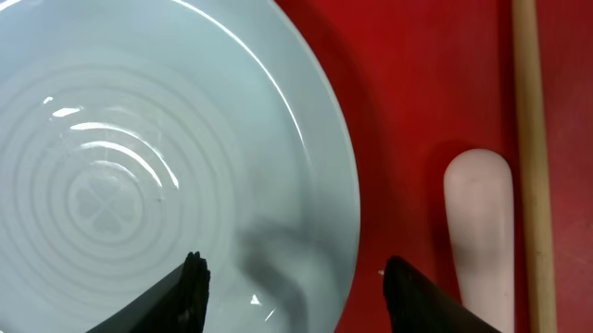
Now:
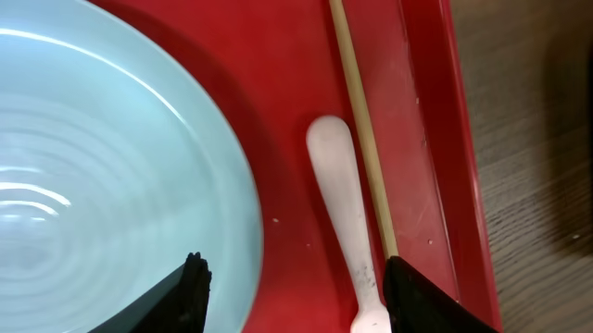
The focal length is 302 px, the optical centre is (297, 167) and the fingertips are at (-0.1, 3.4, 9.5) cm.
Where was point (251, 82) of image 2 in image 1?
[386, 97]
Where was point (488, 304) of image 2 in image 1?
out of view
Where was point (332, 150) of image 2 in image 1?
[480, 196]
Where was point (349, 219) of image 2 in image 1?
[488, 292]
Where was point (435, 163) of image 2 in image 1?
out of view
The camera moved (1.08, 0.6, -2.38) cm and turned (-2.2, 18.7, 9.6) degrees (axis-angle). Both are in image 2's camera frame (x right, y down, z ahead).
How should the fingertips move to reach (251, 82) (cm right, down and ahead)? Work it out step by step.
Same point in image 1: (386, 97)
Lens distortion: small
Without the rotation = (386, 97) rotated by (2.2, -18.7, -9.6) degrees = (272, 82)
Shift in x = 272 - 251 = 21 px
Pixels from centre = 272 - 297 = -25 px
Depth = (focal length * move right - pixels from centre * move ahead) / shift = (302 * 1.08 - (-25) * (-2.38)) / 21 = (326.16 - 59.5) / 21 = 266.66 / 21 = 12.7 cm
Right of the camera = (x - centre x) * depth / focal length = (251 - 297) * 12.7 / 302 = -1.9 cm
Down from the camera = (y - centre y) * depth / focal length = (82 - 167) * 12.7 / 302 = -3.6 cm
Offset = (right, down, depth) - fingertips = (-1.9, -3.6, 12.7) - (-0.1, 3.4, 9.5) = (-1.8, -7.0, 3.2) cm
If I closed now, would that point be between the fingertips? no
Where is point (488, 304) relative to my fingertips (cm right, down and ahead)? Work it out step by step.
Same point in image 1: out of view, so can't triangulate
Depth by eye ≈ 18.0 cm
Right of the camera ≈ 11.6 cm
Down from the camera ≈ 8.3 cm
Offset = (right, down, depth) - fingertips = (11.6, 8.3, 18.0) - (-0.1, 3.4, 9.5) = (11.7, 4.9, 8.5) cm
If I closed now, would that point be between the fingertips? no
